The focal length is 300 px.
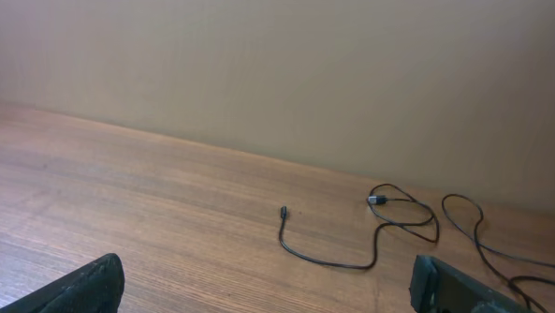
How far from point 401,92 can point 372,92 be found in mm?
52

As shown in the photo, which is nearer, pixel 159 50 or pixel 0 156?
pixel 0 156

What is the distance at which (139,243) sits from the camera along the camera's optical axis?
1.209 feet

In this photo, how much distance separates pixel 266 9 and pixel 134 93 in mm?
353

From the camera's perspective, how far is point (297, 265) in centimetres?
37.0

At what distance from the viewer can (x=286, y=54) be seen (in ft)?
1.92

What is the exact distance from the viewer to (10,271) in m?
0.31

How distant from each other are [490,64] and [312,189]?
0.37 metres

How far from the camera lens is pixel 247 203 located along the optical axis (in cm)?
48.1

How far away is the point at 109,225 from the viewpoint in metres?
0.39

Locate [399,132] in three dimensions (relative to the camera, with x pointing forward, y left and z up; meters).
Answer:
(0.596, -0.238, 0.047)

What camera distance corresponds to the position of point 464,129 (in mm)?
569

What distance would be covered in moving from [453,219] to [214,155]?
458 mm

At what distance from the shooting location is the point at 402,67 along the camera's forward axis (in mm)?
552

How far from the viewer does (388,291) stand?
35.0 centimetres

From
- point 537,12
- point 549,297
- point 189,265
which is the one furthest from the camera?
point 537,12

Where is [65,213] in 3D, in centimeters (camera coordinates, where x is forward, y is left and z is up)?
(40.1, 28.7, -7.6)

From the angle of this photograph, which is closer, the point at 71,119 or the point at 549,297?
the point at 549,297

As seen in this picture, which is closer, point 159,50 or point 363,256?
point 363,256

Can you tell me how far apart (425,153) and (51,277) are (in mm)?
616

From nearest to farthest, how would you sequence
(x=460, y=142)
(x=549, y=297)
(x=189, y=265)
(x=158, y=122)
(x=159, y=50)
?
(x=189, y=265) → (x=549, y=297) → (x=460, y=142) → (x=159, y=50) → (x=158, y=122)

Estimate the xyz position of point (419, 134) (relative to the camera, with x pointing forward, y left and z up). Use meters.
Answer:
(0.589, -0.274, 0.043)

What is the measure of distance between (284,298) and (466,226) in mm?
356
